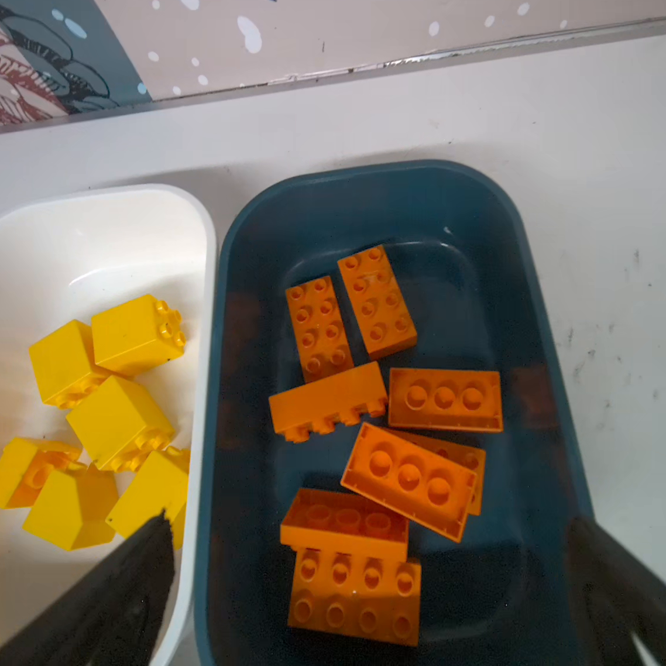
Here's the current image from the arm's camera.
Tell me the name of whichever is farther from the gripper's fingertips, the yellow brick at (138, 337) or the orange brick at (396, 471). Format: JSON Answer: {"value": "yellow brick"}
Versus the dark teal tray at (443, 218), is the yellow brick at (138, 337) further right or further left in the image? Format: JSON Answer: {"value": "left"}
If the robot picked up the dark teal tray at (443, 218) and carried it over to the yellow brick at (138, 337), would it move up or down in the image? Format: JSON Answer: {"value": "down"}
